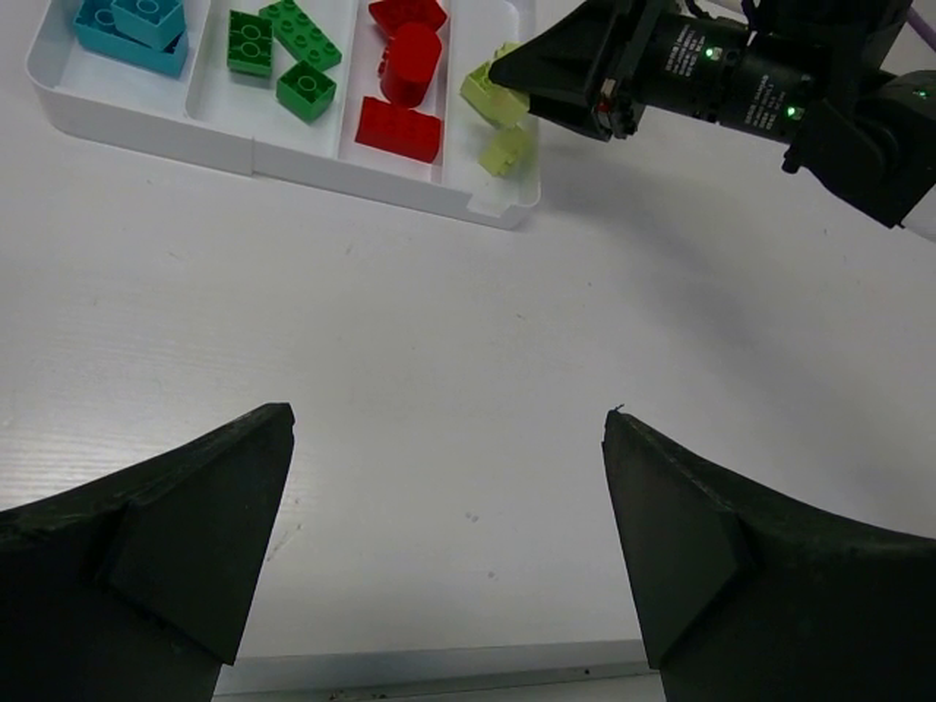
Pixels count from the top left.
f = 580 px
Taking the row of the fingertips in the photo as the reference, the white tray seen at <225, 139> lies above it.
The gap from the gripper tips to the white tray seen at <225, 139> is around 13 in.
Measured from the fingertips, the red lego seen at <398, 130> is 14 in away.
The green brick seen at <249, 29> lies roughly 16 in from the fingertips.
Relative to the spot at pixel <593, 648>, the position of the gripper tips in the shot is higher.
